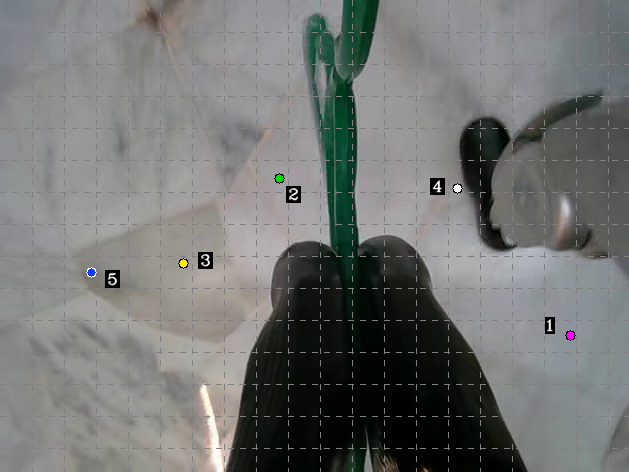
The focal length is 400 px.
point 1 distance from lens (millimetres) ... 601
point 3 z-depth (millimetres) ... 704
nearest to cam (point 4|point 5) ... point 4
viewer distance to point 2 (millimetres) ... 633
